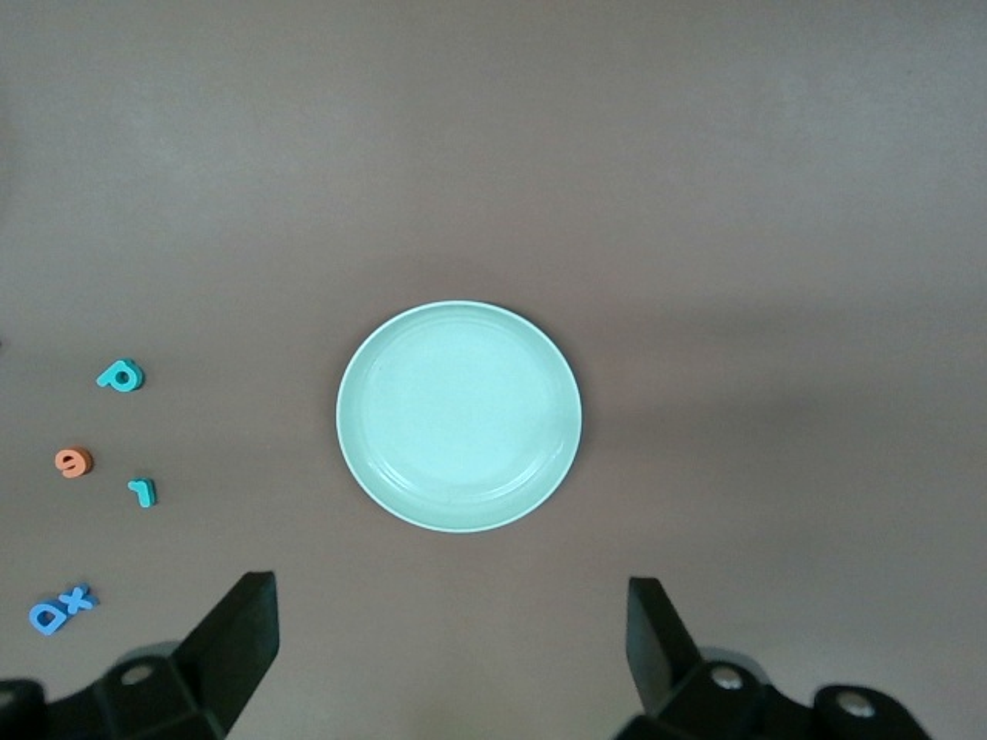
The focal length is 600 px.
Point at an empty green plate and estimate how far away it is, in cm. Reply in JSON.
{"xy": [458, 418], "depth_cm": 50.3}
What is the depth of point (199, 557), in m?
0.543
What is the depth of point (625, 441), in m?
0.513
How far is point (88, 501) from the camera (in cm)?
52.8
